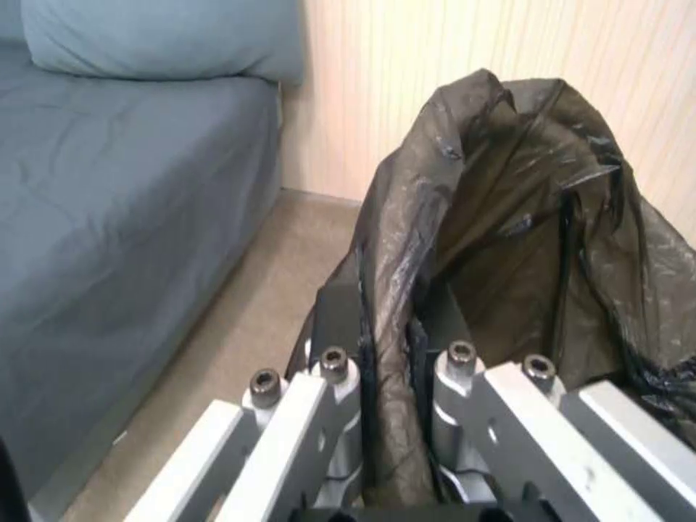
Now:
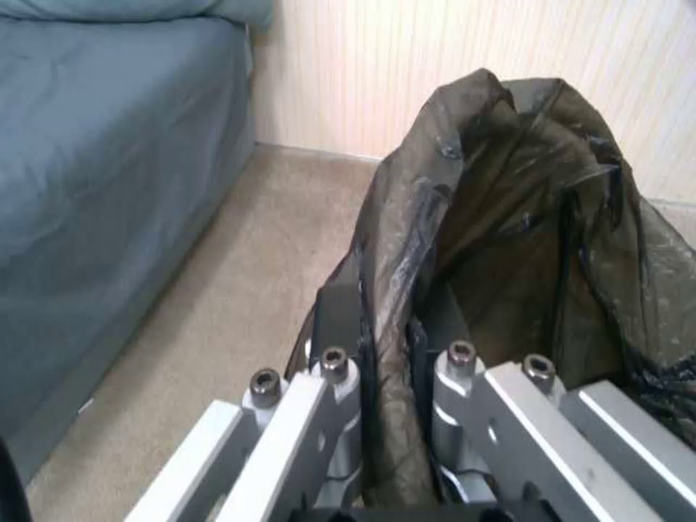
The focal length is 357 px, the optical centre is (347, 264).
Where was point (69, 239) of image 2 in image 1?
[120, 283]
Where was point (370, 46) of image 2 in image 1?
[393, 103]
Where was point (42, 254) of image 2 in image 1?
[97, 297]
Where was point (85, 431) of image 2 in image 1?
[118, 463]
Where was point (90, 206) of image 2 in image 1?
[138, 252]
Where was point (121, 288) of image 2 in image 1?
[160, 328]
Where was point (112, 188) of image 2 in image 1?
[158, 235]
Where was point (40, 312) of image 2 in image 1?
[91, 350]
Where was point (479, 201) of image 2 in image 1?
moved
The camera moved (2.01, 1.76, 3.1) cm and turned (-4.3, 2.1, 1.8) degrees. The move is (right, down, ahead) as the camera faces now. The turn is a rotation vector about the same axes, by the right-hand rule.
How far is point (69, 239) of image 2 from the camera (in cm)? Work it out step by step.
Match in image 1: (120, 283)
Lens distortion: small
Corrected for the turn = (120, 283) rotated by (4.3, -2.1, -1.8) degrees = (102, 264)
Disparity in x = 102 - 69 = 33 px
Pixels from centre = 102 - 347 = -245 px
Depth = (focal length * move right - pixels from centre * move ahead) / disparity = (357 * 2.01 - (-245) * 3.1) / 33 = (717.57 - (-759.5)) / 33 = 1477.07 / 33 = 44.8 cm
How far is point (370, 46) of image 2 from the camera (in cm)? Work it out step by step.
Match in image 1: (393, 103)
Lens distortion: small, but non-square pixels can throw off triangulation
Estimated depth ~ 85.3 cm
